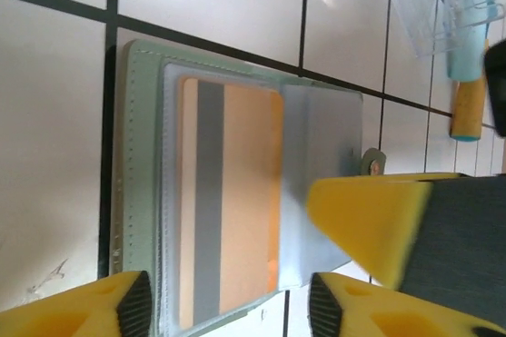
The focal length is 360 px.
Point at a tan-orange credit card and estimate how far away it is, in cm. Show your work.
Pixel: (230, 133)
Opposite edges: (230, 83), (230, 309)
Apparent size = 309 - 83 = 226 px
Real size ≈ 8.7 cm
Depth = focal length · real size / apparent size = 360 · 8.7 / 226 = 13.9 cm
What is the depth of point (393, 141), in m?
0.264
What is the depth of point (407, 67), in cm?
27.2
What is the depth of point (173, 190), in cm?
12.2
